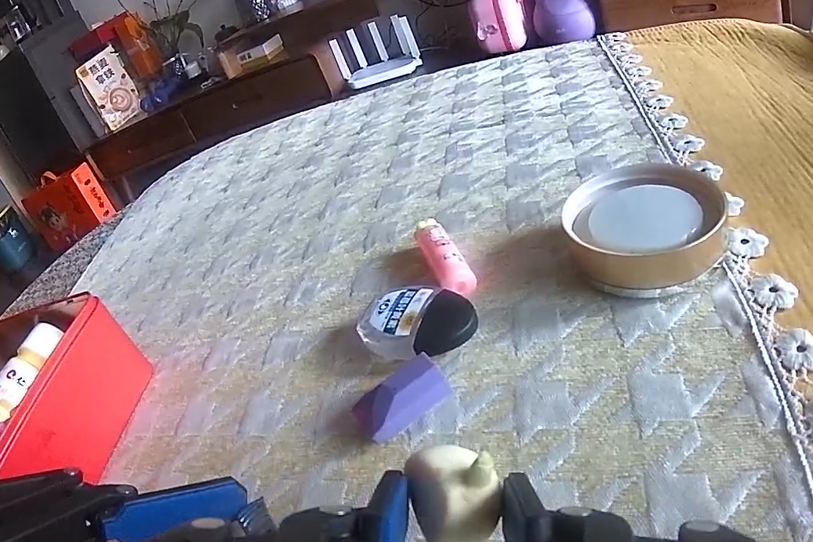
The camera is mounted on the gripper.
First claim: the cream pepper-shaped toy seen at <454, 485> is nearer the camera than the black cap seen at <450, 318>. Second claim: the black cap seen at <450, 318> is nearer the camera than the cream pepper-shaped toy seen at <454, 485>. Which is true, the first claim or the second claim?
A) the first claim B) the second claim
A
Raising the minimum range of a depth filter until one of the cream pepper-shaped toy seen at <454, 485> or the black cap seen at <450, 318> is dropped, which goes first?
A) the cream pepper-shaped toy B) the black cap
A
